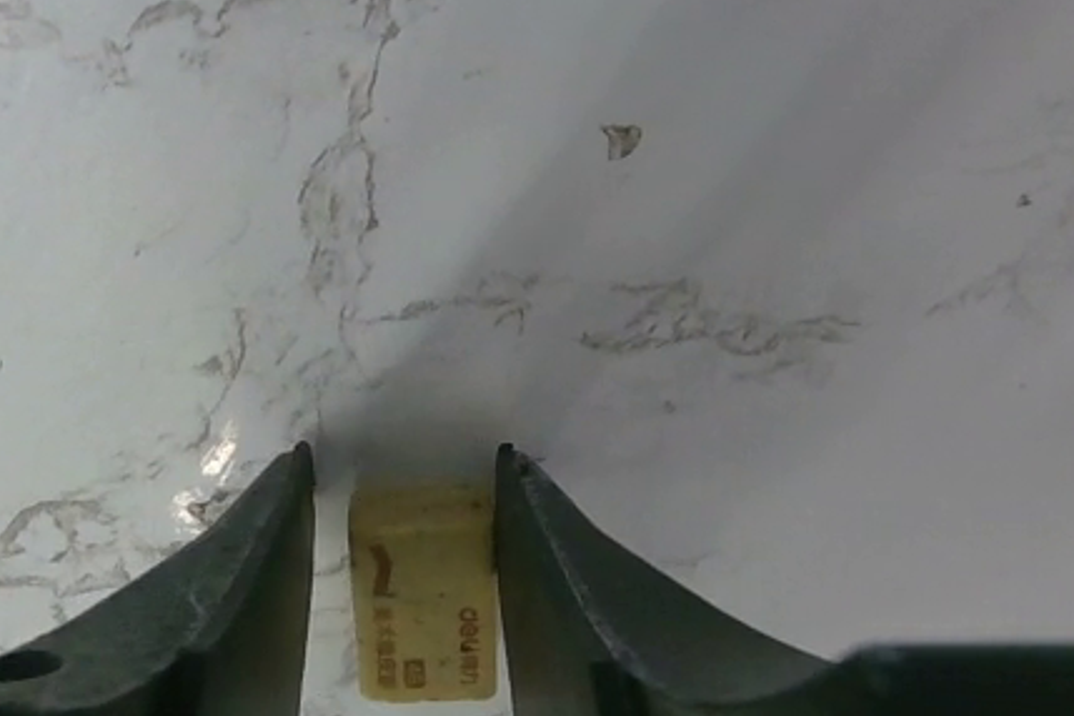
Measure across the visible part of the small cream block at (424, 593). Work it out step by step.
True span: about 3.6 cm
Endpoints: (420, 480), (429, 700)
Span in the image = sqrt((429 - 420)^2 + (700 - 480)^2) = 220 px
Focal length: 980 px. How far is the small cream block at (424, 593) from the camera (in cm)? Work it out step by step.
Distance from the camera = focal length * true span / span in the image = 980 * 3.6 / 220 = 16.0 cm
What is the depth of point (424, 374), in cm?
14.7
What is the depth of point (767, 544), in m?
0.158
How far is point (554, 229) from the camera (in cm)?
13.9
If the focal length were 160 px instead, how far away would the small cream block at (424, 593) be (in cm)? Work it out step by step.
Distance from the camera = focal length * true span / span in the image = 160 * 3.6 / 220 = 2.6 cm
